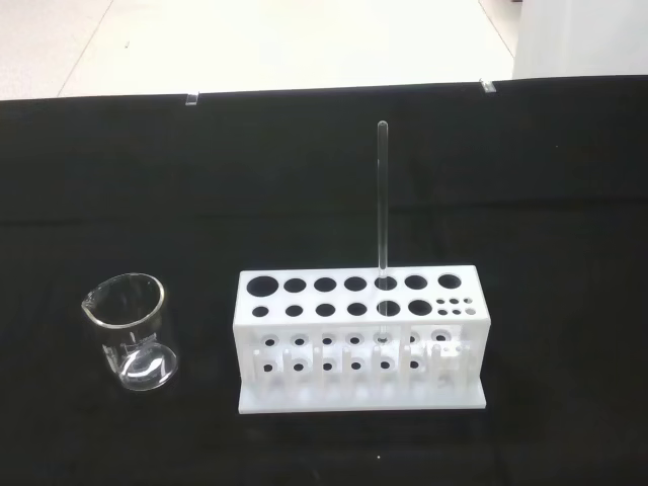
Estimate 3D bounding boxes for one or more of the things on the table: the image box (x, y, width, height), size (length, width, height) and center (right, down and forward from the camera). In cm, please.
- white test tube rack: [233, 265, 257, 148]; [22.5, 9.9, 9.1]; [3.4, 9.2, 58.6] cm
- clear glass beaker: [81, 273, 97, 118]; [6.7, 6.7, 9.7]; [-17.8, 8.8, 59.2] cm

